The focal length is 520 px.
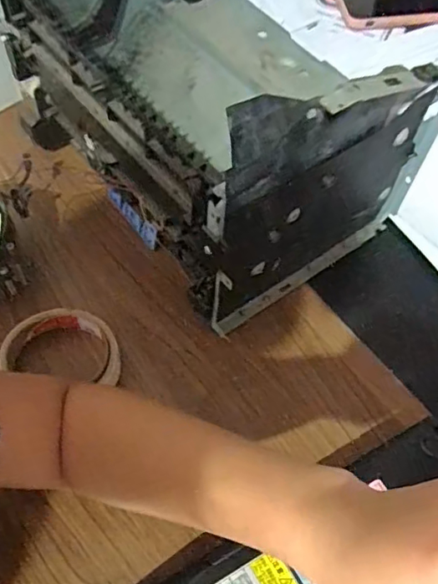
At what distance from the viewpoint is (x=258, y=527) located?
20.4 cm

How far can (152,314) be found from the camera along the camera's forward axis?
0.443m

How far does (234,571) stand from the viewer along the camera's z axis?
0.984 ft

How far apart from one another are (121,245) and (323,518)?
1.126 ft

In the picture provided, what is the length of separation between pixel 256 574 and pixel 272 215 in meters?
0.234

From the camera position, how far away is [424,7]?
2.325ft

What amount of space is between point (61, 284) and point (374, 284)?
27.5 centimetres

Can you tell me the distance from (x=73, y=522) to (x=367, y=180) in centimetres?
33.6

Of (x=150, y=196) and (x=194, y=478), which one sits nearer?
(x=194, y=478)

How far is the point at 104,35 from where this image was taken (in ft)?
1.738

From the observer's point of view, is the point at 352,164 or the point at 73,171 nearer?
the point at 352,164

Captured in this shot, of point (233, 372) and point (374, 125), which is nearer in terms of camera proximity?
point (374, 125)

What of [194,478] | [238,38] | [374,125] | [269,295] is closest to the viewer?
[194,478]

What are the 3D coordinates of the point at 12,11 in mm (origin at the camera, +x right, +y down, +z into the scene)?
(-160, -209, 447)

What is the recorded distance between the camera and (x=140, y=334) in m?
0.433

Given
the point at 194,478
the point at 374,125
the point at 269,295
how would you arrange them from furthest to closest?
the point at 269,295 > the point at 374,125 > the point at 194,478

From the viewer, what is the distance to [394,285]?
0.482 meters

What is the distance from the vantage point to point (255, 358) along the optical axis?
0.426 m

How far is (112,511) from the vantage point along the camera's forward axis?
347 mm

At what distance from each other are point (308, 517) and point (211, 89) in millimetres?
397

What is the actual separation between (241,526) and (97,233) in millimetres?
335

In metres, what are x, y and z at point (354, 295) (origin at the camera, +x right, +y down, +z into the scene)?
(0.121, 0.007, 0.478)

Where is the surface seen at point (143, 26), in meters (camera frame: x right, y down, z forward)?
(-0.071, -0.237, 0.538)
